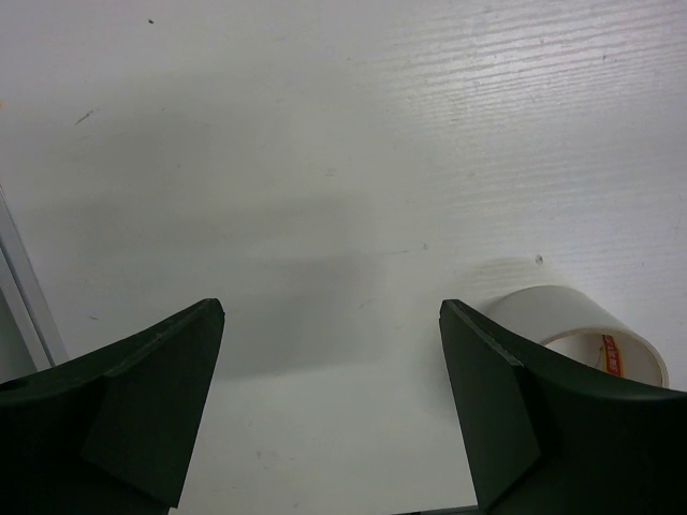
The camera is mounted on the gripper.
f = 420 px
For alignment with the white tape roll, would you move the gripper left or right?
right
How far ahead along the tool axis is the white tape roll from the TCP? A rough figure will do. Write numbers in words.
twenty-one millimetres
